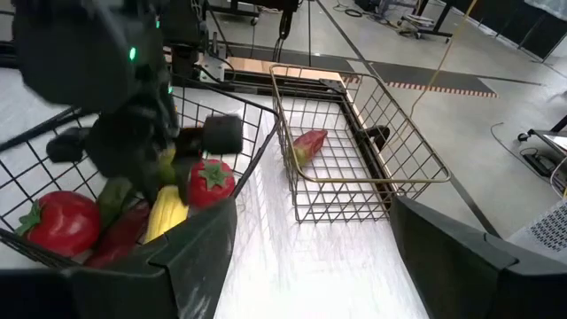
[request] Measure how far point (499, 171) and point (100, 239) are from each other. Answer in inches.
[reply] 104.5 in
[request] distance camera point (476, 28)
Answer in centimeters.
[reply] 542.0 cm
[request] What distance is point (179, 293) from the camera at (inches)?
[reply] 2.6 in
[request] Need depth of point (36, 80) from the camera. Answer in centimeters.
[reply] 18.1 cm
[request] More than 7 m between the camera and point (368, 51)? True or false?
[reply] False
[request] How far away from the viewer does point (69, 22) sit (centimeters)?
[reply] 16.9 cm
